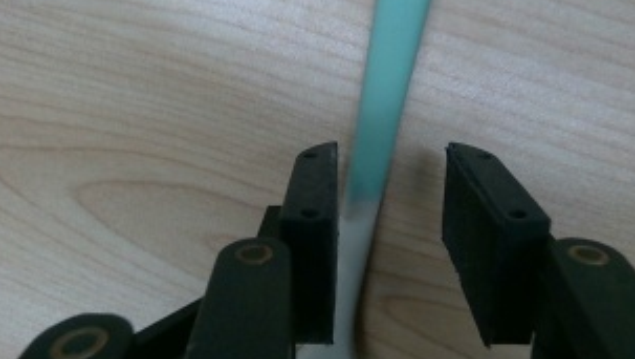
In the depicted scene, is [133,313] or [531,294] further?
[133,313]

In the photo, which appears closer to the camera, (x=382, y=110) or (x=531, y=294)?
(x=531, y=294)

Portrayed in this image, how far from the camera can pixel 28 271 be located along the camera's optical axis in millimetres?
137

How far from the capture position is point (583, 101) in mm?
113

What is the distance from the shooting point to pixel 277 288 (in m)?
0.063

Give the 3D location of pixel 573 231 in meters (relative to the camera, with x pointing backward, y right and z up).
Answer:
(-0.117, 0.068, -0.014)

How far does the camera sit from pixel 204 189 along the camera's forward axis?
0.128m

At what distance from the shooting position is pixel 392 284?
124 mm

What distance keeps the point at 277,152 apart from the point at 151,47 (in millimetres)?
44

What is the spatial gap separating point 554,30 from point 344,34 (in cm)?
5.5

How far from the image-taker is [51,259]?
0.444ft

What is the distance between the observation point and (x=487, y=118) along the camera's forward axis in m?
0.116

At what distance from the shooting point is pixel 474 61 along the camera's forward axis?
115 millimetres

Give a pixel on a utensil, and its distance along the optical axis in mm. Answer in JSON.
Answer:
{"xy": [392, 34], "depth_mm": 112}

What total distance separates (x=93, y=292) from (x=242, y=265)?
87 mm

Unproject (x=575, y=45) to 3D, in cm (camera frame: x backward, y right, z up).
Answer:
(-11.1, 6.7, 3.5)

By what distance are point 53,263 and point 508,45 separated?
0.139 meters

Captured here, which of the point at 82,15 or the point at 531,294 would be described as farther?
the point at 82,15
